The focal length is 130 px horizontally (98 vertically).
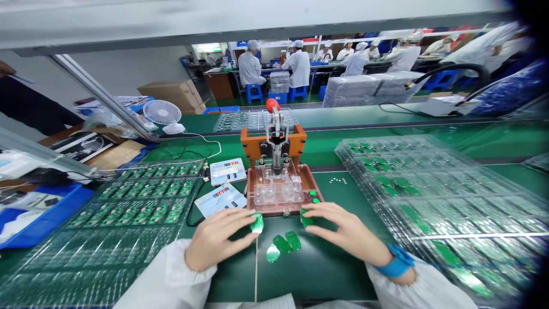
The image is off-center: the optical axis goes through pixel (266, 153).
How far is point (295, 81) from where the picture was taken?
291.1cm

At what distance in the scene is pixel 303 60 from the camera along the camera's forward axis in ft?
8.020

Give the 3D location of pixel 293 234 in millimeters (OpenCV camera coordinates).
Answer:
(65, 263, 330)

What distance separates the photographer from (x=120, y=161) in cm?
65.3

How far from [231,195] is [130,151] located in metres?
0.713

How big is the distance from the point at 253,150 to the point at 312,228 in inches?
9.17

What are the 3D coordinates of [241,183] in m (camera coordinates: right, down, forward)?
(-0.090, 0.138, 0.472)

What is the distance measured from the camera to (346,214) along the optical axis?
9.77 inches

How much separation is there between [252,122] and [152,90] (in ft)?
5.480

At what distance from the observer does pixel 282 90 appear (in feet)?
9.539

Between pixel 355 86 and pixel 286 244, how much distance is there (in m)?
2.217

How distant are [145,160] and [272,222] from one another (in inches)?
30.59

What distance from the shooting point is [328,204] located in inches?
11.38

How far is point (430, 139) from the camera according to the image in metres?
0.526

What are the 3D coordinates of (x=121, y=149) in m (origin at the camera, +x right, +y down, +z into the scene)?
(-0.733, -0.030, 0.679)

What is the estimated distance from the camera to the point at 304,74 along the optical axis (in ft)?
8.972

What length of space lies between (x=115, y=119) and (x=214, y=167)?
0.684 m

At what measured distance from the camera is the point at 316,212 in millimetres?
269
